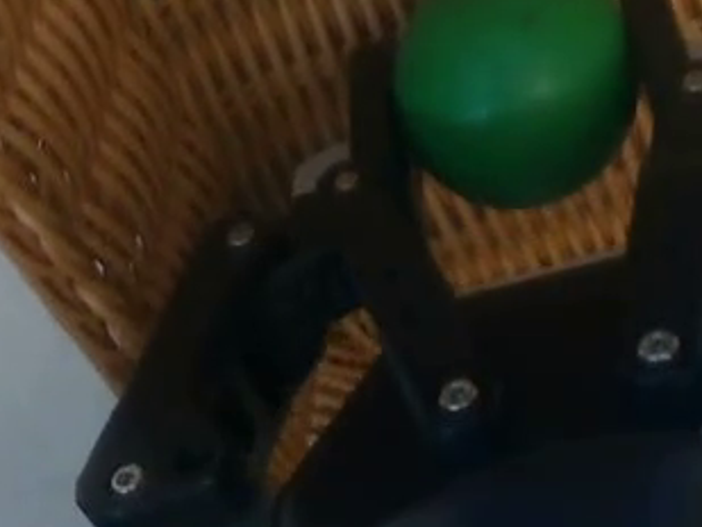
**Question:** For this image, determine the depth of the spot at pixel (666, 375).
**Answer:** Close to 133 millimetres.

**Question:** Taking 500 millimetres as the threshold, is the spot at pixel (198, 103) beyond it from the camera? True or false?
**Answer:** False.

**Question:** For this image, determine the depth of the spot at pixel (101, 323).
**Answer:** 264 millimetres, roughly.

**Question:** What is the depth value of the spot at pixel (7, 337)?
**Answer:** I'd say 354 millimetres.

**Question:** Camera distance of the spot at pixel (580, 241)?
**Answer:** About 327 millimetres.

